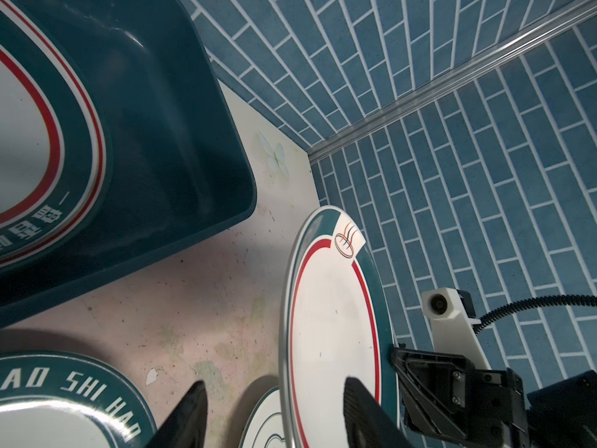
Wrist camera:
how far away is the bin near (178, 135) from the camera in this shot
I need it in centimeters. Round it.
The bin near (178, 135) sits about 30 centimeters away.
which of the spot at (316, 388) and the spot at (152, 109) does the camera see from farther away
That's the spot at (152, 109).
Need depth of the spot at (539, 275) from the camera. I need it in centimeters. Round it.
57 centimeters from the camera.
